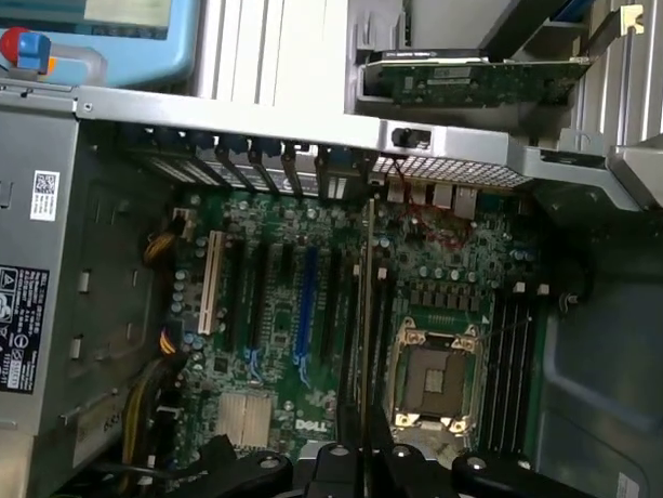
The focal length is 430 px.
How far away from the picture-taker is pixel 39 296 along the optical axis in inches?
8.55

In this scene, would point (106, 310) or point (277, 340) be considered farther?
point (277, 340)

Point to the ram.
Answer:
[367, 303]

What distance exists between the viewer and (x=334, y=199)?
0.36 meters

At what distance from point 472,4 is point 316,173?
25.1 centimetres

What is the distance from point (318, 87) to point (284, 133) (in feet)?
0.65

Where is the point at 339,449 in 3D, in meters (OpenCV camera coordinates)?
(0.002, 0.052, 0.110)

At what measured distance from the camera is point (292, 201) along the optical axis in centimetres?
37.1

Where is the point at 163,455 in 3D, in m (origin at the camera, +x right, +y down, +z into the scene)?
(-0.140, 0.172, 0.349)

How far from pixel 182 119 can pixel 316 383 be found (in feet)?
0.80

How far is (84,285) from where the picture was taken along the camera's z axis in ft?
0.80

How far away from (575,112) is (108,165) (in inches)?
15.61

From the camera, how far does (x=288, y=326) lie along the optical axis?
0.37 meters

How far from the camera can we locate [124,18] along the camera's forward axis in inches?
13.90

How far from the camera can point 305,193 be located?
0.36 m

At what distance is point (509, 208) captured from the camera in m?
0.37

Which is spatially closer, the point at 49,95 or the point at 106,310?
the point at 49,95

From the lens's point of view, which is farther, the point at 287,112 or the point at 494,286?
the point at 494,286
